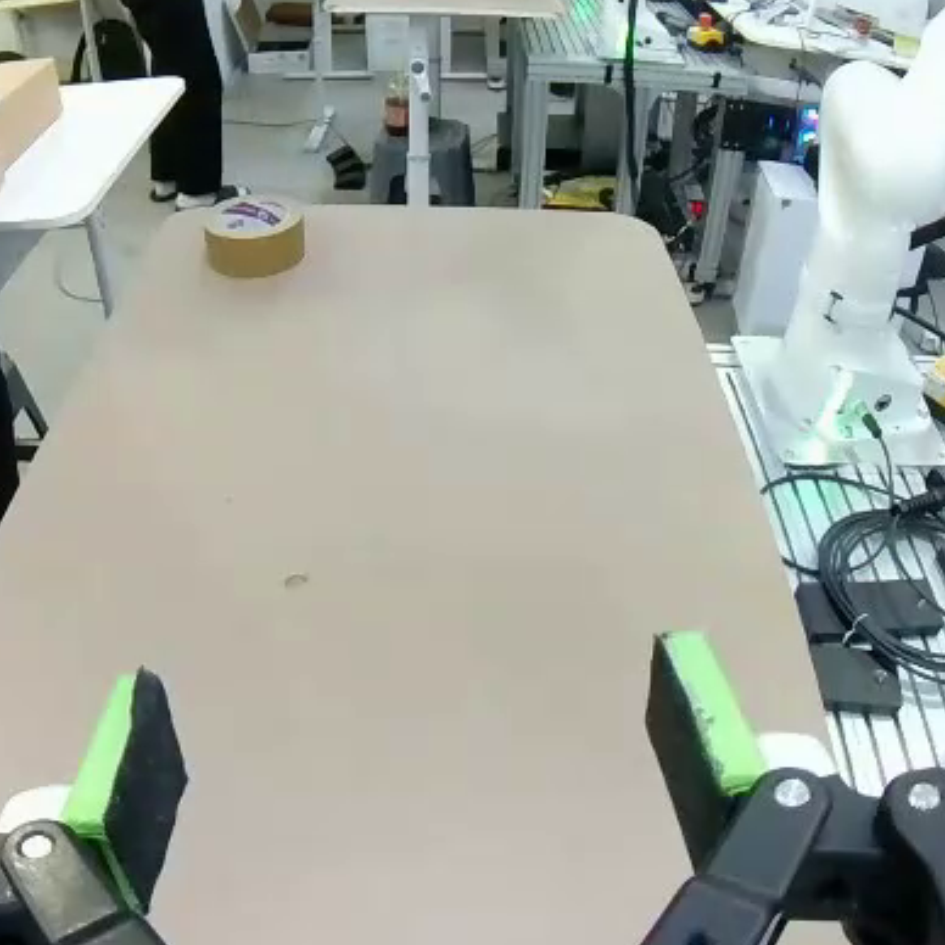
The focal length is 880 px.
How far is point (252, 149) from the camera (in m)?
3.595
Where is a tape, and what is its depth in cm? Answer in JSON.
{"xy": [254, 235], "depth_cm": 91.1}
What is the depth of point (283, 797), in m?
0.477
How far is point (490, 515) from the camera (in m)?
0.649
